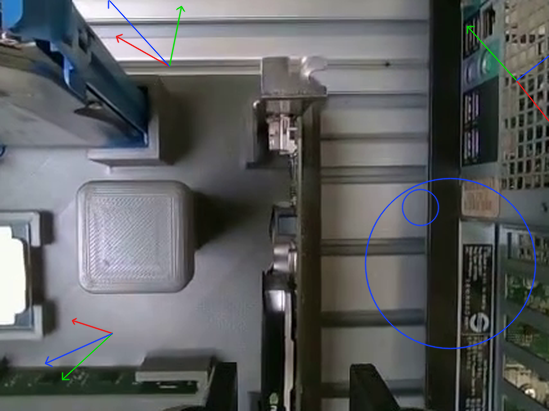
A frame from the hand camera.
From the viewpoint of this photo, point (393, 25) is two hundred seventy-seven millimetres away.
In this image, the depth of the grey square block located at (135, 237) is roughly one hundred twenty-five millimetres.
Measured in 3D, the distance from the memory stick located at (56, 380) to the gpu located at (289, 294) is one hundred thirty-seven millimetres.
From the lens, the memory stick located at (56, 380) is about two hundred forty-six millimetres away.
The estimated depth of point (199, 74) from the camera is two hundred sixty-seven millimetres.
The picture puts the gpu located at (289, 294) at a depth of one hundred ninety-four millimetres.
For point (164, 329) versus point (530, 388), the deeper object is point (164, 329).
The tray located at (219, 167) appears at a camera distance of two hundred sixty-seven millimetres.
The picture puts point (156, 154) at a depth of two hundred twenty-six millimetres.
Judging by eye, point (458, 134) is two hundred fifty-nine millimetres from the camera.
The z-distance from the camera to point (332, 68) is two hundred seventy-six millimetres.
